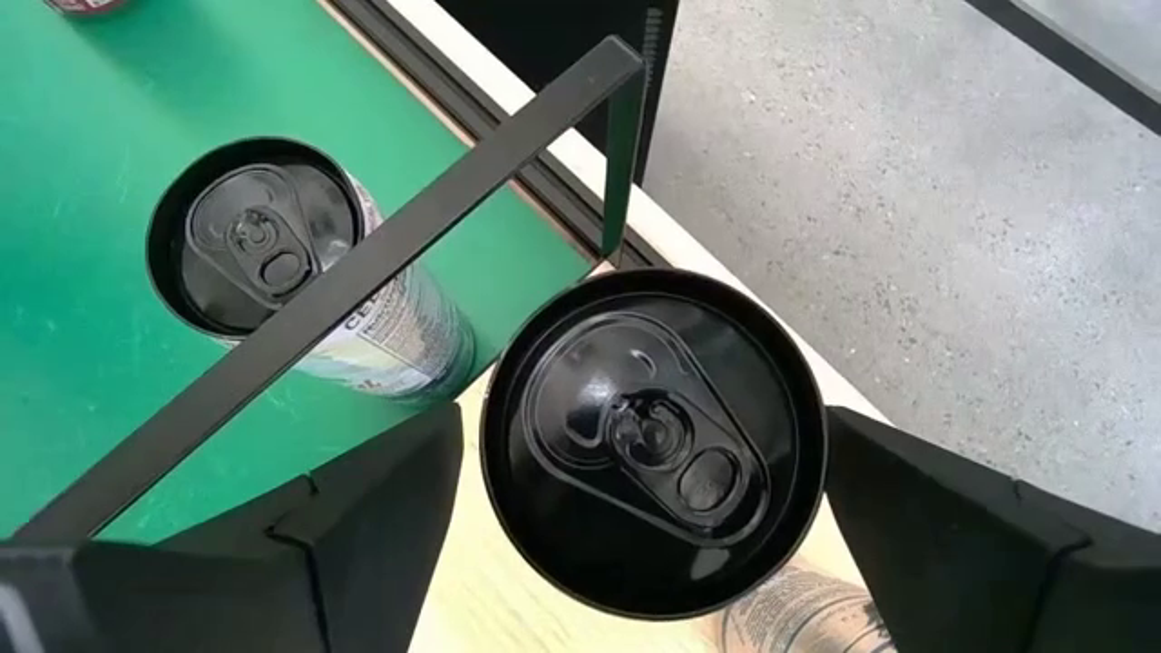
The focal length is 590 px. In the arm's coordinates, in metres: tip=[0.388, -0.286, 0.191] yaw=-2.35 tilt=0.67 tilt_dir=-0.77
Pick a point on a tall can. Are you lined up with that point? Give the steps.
Tall can: at (655, 445)
Where the gripper would land if it went straight down: (643, 430)
Error right in the image ≈ 0.001 m
Error up in the image ≈ -0.004 m
Image right, in the arm's axes = (cos(yaw), sin(yaw)) = (cos(-2.35), sin(-2.35)) = (-0.703, -0.711)
Image up, in the arm's axes = (-sin(yaw), cos(yaw)) = (0.711, -0.703)
Move = error right * image right + error up * image up = 0.001 * (-0.703, -0.711) + (-0.004) * (0.711, -0.703) = (-0.004, 0.002) m
New position = tip + move = (0.388, -0.286) + (-0.004, 0.002) = (0.384, -0.284) m
Length of the move = sqrt((-0.004)^2 + 0.002^2) = 0.004 m
Lined up (within 0.02 m)? 0.004 < 0.02, so yes
